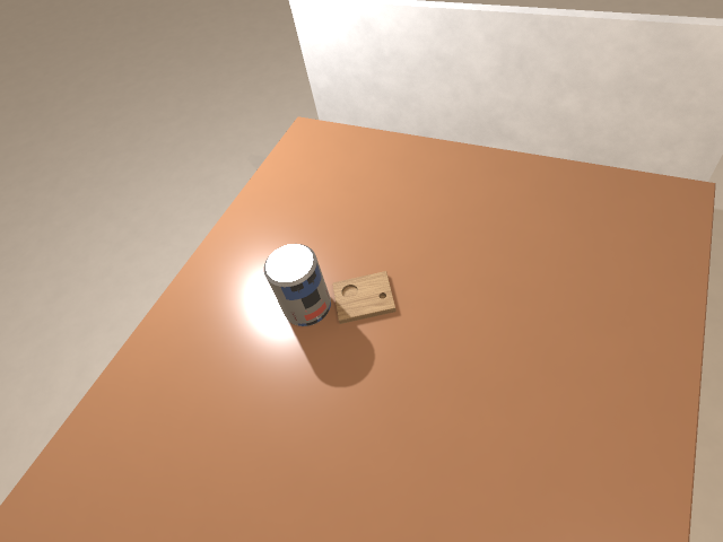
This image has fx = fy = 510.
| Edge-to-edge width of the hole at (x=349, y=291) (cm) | 2.5 |
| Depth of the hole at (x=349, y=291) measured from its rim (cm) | 0.5 |
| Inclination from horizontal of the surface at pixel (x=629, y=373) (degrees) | 0 |
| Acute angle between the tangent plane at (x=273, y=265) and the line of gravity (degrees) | 90 |
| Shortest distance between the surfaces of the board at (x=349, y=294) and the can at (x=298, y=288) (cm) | 0.7 |
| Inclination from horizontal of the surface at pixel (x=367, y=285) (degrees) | 0 |
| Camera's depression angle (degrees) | 52 |
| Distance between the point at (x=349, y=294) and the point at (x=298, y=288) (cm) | 11.6 |
